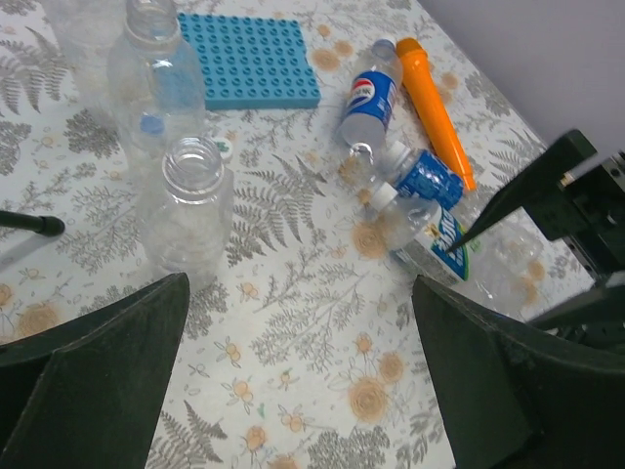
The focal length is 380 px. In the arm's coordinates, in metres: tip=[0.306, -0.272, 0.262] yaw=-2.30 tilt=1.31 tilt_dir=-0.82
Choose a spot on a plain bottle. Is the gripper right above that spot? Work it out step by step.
Plain bottle: pixel (154, 72)
Going straight down, the gripper lands at: (225, 357)
Gap right in the image ≈ -0.080 m
Gap up in the image ≈ 0.150 m
Image right, in the arm's axes = (cos(yaw), sin(yaw)) = (cos(-2.30), sin(-2.30)) = (-0.666, -0.746)
Image up, in the arm's axes = (-sin(yaw), cos(yaw)) = (0.746, -0.666)
Move = gap right · image right + gap up · image up = -0.080 · (-0.666, -0.746) + 0.150 · (0.746, -0.666) = (0.165, -0.040) m
Target = tip + move = (0.306, -0.272) + (0.165, -0.040) = (0.471, -0.312) m
Distance to move = √(0.165² + (-0.040)²) = 0.170 m
Lined up (within 0.02 m)? 0.170 ≥ 0.02, so no
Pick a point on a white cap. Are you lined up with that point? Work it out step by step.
White cap: pixel (385, 194)
Going straight down, the gripper lands at: (225, 357)
Gap right in the image ≈ 0.151 m
Gap up in the image ≈ 0.171 m
Image right, in the arm's axes = (cos(yaw), sin(yaw)) = (cos(-2.30), sin(-2.30)) = (-0.666, -0.746)
Image up, in the arm's axes = (-sin(yaw), cos(yaw)) = (0.746, -0.666)
Move = gap right · image right + gap up · image up = 0.151 · (-0.666, -0.746) + 0.171 · (0.746, -0.666) = (0.027, -0.227) m
Target = tip + move = (0.306, -0.272) + (0.027, -0.227) = (0.333, -0.499) m
Distance to move = √(0.027² + (-0.227)²) = 0.229 m
Lined up (within 0.02 m)? 0.229 ≥ 0.02, so no
